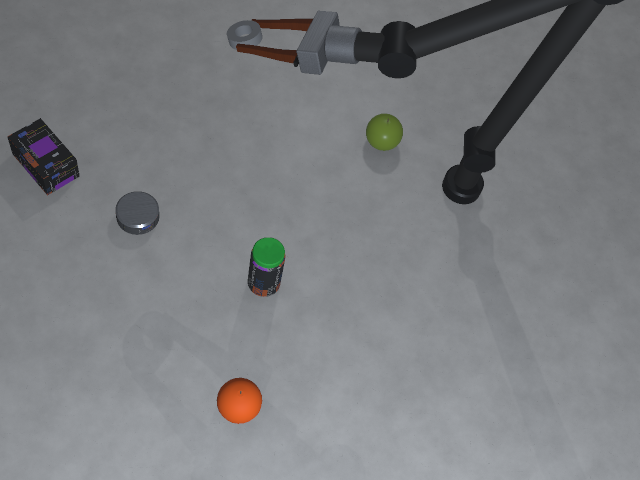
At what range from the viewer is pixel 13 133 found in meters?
1.82

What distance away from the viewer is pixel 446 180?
193.0 cm

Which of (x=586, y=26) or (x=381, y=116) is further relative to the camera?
(x=381, y=116)

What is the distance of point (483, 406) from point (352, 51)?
708 millimetres

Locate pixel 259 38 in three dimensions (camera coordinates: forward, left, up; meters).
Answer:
(1.609, 0.107, 0.356)

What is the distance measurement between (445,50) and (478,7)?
2.279 ft

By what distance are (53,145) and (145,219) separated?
0.24m

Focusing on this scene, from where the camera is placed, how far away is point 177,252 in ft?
5.92

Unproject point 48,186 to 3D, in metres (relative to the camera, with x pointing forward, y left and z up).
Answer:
(1.808, 0.539, 0.106)

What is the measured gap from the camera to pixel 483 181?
1.94 metres

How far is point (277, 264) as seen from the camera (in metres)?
1.67

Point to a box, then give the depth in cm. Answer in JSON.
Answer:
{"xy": [44, 156], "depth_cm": 180.0}

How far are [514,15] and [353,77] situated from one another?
26.55 inches

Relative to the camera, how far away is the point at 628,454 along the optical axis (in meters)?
1.71

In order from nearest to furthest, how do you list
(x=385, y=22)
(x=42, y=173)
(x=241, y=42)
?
(x=241, y=42) → (x=42, y=173) → (x=385, y=22)

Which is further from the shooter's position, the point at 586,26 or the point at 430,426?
the point at 430,426

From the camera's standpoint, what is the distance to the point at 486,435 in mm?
1696

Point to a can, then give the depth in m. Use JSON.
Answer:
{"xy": [137, 213], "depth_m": 1.795}

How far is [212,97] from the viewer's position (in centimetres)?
200.2
